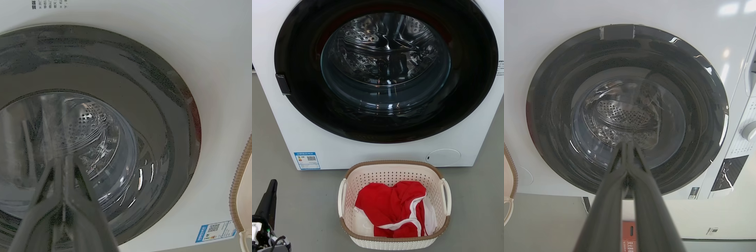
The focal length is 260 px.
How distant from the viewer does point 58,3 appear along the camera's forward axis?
277mm

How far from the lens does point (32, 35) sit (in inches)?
10.30

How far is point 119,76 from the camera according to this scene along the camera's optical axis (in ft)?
1.003

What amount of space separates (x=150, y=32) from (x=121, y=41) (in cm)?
5.0

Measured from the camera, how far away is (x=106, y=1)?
29.1 cm

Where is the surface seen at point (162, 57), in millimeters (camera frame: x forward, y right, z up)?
(324, 42, 82)

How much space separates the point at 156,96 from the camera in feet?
1.104

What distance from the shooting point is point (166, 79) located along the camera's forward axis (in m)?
0.331

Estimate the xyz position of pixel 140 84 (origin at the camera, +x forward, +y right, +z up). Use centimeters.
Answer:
(31.9, 1.6, 5.0)

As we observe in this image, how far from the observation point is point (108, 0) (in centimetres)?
29.1

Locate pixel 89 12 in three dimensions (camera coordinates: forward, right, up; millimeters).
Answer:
(292, -41, 131)

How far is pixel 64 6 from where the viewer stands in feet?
0.920

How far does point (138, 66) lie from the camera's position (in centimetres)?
30.9
